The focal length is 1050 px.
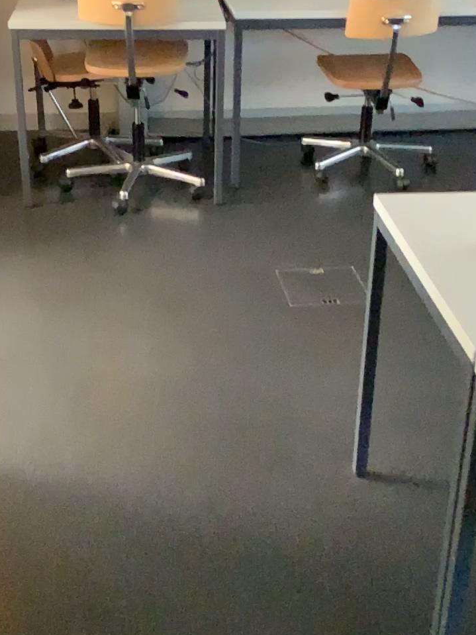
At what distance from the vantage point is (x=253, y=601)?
2.21 meters

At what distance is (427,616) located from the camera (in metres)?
2.15

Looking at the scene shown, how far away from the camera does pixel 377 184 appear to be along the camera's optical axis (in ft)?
14.8

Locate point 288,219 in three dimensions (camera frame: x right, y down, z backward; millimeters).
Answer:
(198, -387, -4135)

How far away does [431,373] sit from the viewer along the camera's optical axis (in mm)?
2739

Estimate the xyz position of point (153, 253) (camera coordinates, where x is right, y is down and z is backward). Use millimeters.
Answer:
(-302, -229, -3790)

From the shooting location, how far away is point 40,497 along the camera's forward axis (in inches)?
98.5

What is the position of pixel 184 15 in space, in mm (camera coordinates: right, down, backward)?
(-205, -1146, -3962)

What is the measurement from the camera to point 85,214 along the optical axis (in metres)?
4.11

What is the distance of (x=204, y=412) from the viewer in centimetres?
285

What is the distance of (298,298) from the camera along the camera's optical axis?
3503 millimetres

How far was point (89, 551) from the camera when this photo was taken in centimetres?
234
